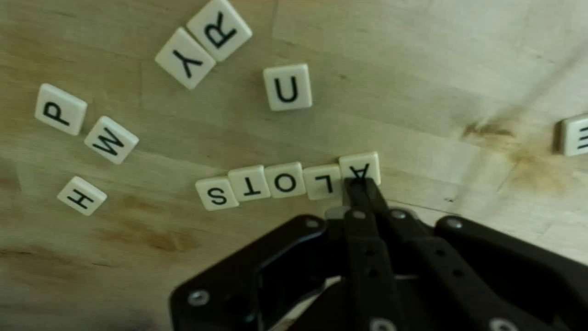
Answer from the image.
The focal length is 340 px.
1. Would the tile at <360, 165> be more than 10 cm from the camera in this shot?
yep
2. Would the point at <81, 157> be more than 30 cm from the camera in this shot?
nope
3. Would the point at <233, 40> be more than 6 cm from the camera in this shot?
yep
4. Would the point at <501, 16> be more than 6 cm from the camera in this shot?
yep
5. Would the point at <46, 211> be more than 10 cm from the camera in this shot?
yep
6. Would the point at <416, 139> be more than 11 cm from the camera in this shot?
yep
